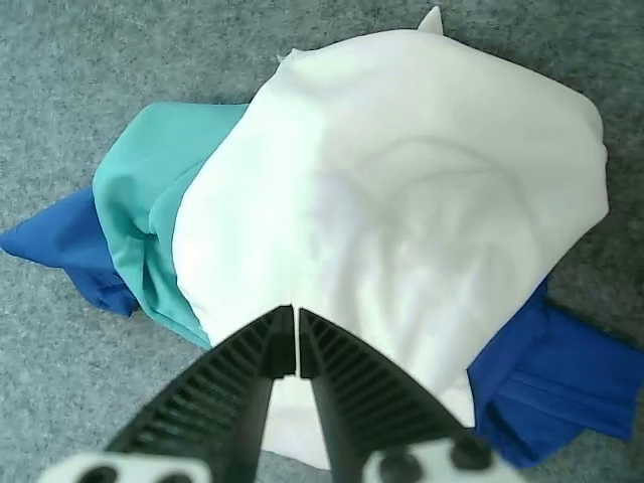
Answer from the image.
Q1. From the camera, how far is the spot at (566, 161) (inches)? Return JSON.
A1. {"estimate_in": 8}

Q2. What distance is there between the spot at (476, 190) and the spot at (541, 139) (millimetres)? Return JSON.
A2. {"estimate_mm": 36}

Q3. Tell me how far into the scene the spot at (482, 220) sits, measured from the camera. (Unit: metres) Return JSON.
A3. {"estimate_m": 0.21}

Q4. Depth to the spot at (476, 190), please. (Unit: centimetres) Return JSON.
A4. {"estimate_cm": 20}

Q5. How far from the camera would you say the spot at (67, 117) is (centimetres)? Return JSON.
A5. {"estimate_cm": 30}

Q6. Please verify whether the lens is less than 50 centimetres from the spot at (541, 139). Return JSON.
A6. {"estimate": true}

